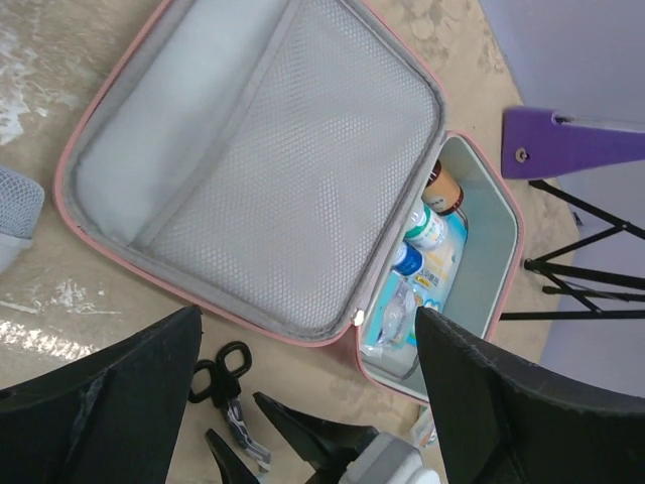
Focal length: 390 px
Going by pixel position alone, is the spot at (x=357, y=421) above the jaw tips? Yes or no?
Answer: No
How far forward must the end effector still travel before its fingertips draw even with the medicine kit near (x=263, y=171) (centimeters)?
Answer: 14.1
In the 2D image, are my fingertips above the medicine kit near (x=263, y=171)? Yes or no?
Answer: No
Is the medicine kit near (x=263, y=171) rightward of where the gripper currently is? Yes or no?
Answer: No
